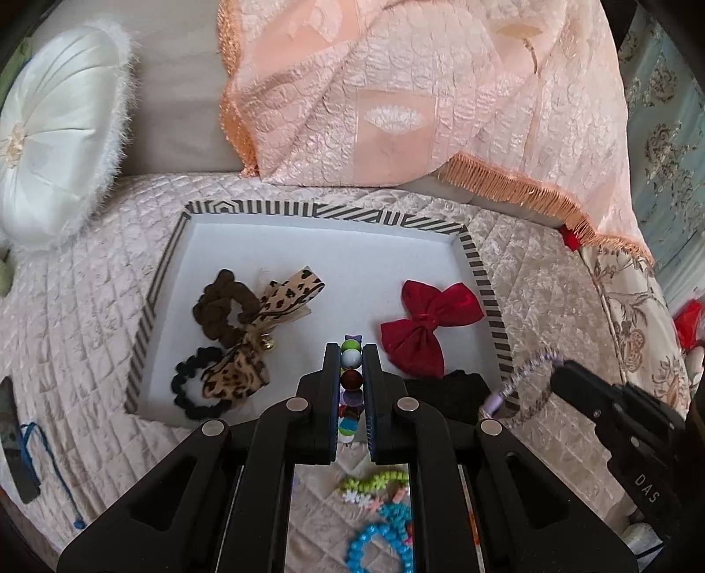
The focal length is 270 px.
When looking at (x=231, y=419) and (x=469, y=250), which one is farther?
(x=469, y=250)

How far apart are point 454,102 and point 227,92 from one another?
275 millimetres

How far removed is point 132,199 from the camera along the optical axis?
300 mm

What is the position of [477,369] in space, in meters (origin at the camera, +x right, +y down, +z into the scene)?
(0.132, 0.082, 0.247)

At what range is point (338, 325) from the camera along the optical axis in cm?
24.5

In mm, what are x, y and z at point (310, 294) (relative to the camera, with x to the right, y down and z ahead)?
(-31, 4, 214)

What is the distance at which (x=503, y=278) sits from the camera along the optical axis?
323mm

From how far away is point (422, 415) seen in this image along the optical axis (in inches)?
2.86

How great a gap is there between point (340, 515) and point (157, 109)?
0.546 metres

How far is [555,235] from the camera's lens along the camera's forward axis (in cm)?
44.0

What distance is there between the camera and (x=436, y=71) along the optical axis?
24.3cm

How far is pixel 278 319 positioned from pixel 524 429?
272 millimetres

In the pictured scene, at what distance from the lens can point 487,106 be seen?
0.251m

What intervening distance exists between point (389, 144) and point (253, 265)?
0.727 feet

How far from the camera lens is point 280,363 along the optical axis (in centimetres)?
21.7

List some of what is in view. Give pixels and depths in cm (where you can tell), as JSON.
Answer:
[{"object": "peach fringed blanket", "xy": [419, 97], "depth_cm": 26.5}, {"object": "black scrunchie", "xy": [194, 388], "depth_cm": 18.8}, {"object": "white round cushion", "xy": [53, 146]}, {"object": "phone", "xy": [13, 437]}, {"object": "striped white tray", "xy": [309, 212], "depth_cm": 28.4}, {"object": "red bow", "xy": [425, 326], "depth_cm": 23.7}]

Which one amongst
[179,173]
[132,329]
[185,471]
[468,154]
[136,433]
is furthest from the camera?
[179,173]

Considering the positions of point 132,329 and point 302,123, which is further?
point 302,123
